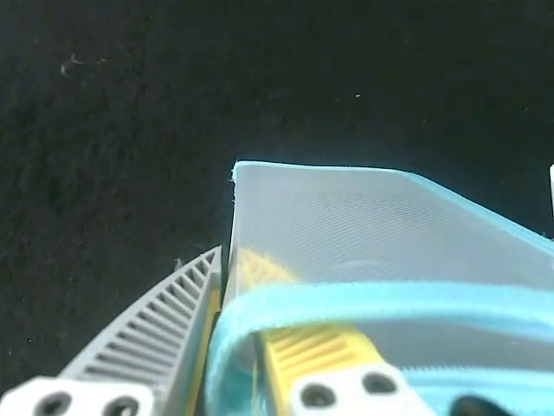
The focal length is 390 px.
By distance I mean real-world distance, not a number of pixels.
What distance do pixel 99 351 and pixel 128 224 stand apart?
0.575 ft

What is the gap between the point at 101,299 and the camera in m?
0.24

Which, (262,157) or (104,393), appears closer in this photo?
(104,393)

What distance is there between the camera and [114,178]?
0.837 feet

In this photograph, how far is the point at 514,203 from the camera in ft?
0.86

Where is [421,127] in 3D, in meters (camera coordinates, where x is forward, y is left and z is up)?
(0.269, -0.104, 0.051)

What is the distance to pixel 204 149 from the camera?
261 millimetres

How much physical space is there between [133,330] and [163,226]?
0.16m

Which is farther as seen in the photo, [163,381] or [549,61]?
[549,61]

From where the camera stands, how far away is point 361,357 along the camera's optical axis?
8.2cm

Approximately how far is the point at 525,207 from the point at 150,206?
246 mm

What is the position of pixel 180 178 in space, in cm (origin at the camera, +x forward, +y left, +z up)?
(25.7, 5.7, 1.6)

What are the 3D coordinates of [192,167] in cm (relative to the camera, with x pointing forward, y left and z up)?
(25.8, 4.9, 2.3)

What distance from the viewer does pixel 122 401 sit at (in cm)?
7.1

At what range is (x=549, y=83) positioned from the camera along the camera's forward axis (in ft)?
0.91

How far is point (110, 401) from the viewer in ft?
0.23

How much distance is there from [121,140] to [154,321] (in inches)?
7.48

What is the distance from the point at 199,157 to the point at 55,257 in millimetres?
109

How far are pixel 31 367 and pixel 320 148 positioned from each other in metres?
0.22

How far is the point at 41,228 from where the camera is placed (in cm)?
24.9

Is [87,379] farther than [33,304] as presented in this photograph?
No
